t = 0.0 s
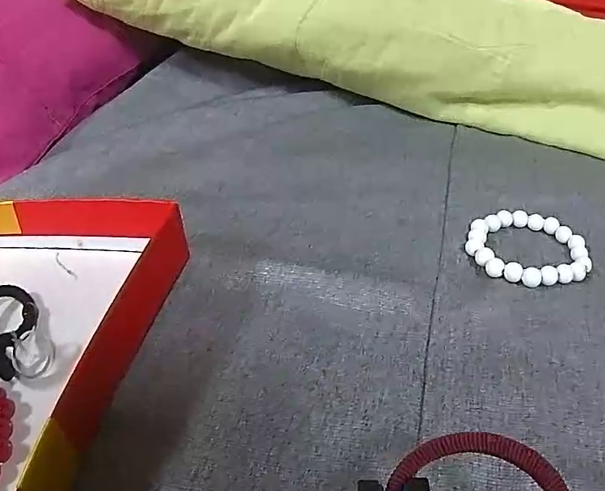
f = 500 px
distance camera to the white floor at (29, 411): 16.6 centimeters.
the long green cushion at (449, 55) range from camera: 34.8 centimeters.
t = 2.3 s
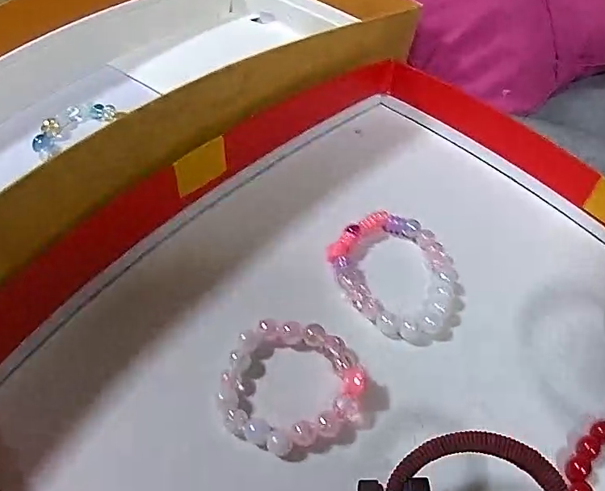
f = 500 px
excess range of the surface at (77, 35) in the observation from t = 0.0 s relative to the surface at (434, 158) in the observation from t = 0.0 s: 7.4 centimeters.
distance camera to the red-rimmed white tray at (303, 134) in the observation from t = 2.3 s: 23.4 centimeters.
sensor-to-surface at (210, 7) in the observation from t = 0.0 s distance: 36.9 centimeters.
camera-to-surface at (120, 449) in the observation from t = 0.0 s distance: 15.6 centimeters.
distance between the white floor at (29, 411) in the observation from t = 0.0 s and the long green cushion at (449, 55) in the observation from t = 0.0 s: 34.9 centimeters.
